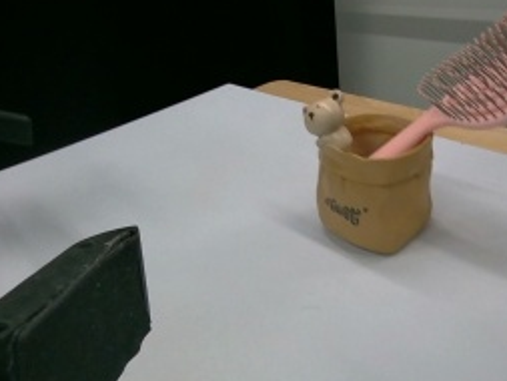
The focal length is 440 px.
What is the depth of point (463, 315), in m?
0.253
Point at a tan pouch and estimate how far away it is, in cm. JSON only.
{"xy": [373, 191], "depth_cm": 27.7}
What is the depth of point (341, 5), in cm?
172.2
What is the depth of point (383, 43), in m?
1.669
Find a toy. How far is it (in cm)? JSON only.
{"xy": [323, 113], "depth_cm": 27.8}
